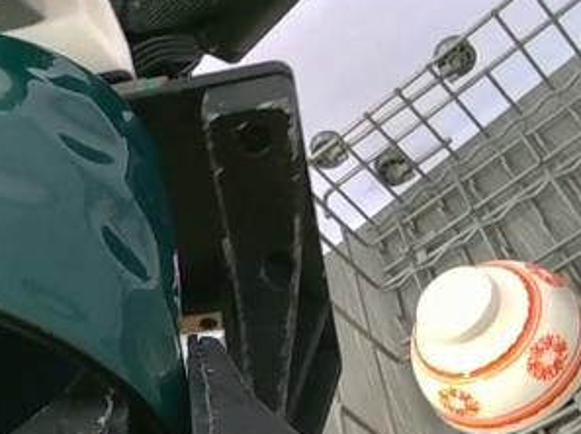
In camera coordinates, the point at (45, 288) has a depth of 0.097 metres.
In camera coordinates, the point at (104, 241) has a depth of 0.114 metres.
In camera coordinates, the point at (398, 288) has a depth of 0.610 metres.
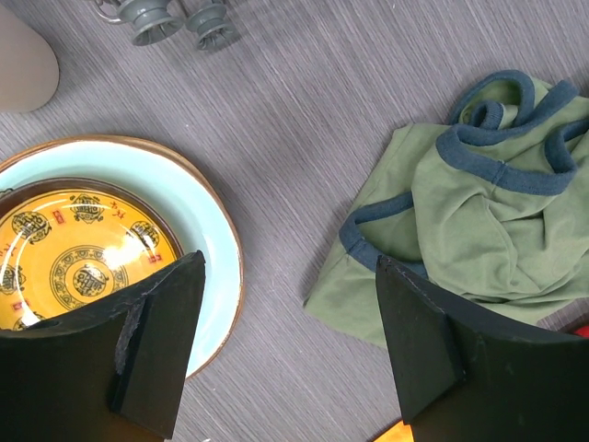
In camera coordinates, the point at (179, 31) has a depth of 0.262 metres.
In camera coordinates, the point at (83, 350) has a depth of 0.065 metres.
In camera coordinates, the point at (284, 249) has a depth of 0.304 metres.
